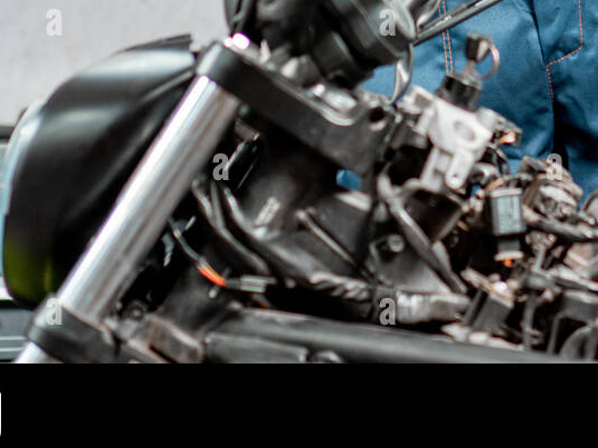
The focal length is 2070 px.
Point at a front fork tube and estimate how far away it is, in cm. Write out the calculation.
Position in the image: (142, 208)
Edge pixels: (39, 361), (247, 40)
Apparent span = √((247 - 39)² + (361 - 40)²) = 382 px
True span ≈ 31.5 cm
Depth = focal length × true span / apparent span = 2070 × 31.5 / 382 = 170.7 cm
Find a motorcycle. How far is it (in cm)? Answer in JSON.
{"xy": [439, 188], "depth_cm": 177.6}
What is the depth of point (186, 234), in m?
1.790
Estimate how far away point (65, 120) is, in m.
1.760
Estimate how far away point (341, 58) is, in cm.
176.0
